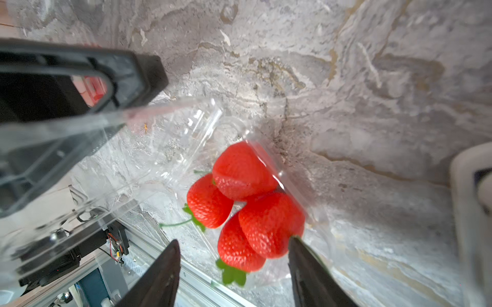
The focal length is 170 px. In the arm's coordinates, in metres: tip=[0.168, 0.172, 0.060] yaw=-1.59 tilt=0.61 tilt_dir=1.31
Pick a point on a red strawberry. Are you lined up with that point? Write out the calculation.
Red strawberry: at (272, 219)
Spot straight below the gripper: (250, 232)
Error right in the picture ≈ 0.010 m
Error up in the picture ≈ 0.009 m
Picture right, in the arm's axes = (cos(yaw), sin(yaw)) = (cos(-1.59), sin(-1.59)) = (-0.019, -1.000)
Picture up, in the arm's axes = (-sin(yaw), cos(yaw)) = (1.000, -0.019)
Move = error right * picture right + error up * picture up = 0.010 * (-0.019, -1.000) + 0.009 * (1.000, -0.019) = (0.009, -0.010) m
Target = tip + move = (0.168, 0.172) + (0.009, -0.010) = (0.177, 0.162) m
Length of the move = sqrt(0.009^2 + (-0.010)^2) = 0.013 m
Lined up (within 0.02 m)? 0.013 < 0.02, so yes
